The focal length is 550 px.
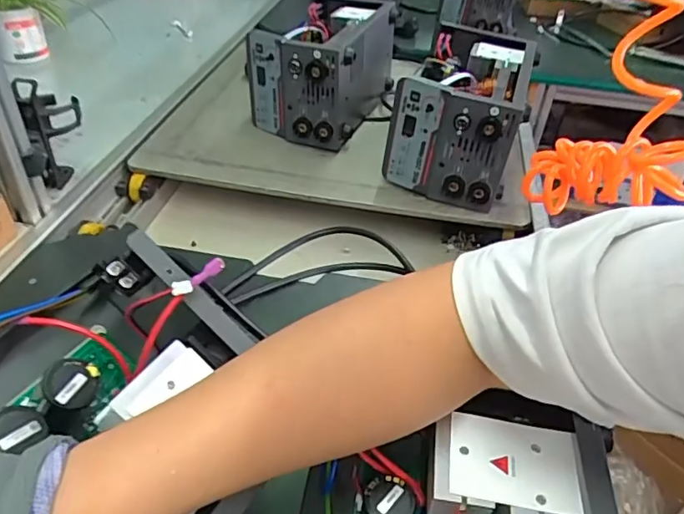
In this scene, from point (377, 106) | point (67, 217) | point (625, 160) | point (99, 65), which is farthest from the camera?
point (99, 65)

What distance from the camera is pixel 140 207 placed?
81.8 cm

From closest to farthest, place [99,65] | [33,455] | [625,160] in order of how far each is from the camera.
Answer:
[33,455] < [625,160] < [99,65]

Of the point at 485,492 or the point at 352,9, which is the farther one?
the point at 352,9

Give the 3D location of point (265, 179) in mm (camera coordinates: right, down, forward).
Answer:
(-113, -114, 809)

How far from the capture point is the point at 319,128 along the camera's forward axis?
854mm

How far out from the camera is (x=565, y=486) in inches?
11.61

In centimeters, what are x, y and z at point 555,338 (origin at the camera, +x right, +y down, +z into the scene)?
(10.0, 3.8, 25.6)

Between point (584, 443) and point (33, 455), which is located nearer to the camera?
point (33, 455)

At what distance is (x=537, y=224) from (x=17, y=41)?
0.99 metres

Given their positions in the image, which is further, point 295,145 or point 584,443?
point 295,145

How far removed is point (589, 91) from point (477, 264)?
45.89 inches

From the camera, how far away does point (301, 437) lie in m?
0.26

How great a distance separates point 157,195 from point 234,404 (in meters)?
0.62

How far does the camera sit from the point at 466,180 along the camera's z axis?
2.465 ft

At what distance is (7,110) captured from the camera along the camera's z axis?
0.61 meters

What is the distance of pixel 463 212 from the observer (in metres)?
0.77

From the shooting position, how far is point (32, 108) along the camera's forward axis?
2.169 feet

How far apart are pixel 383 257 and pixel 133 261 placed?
0.42 metres

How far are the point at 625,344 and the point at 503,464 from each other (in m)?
0.11

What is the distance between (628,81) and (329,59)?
0.43 meters

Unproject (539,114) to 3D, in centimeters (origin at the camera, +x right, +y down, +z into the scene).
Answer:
(46.2, -33.2, 129.5)

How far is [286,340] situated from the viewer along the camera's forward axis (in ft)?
0.91
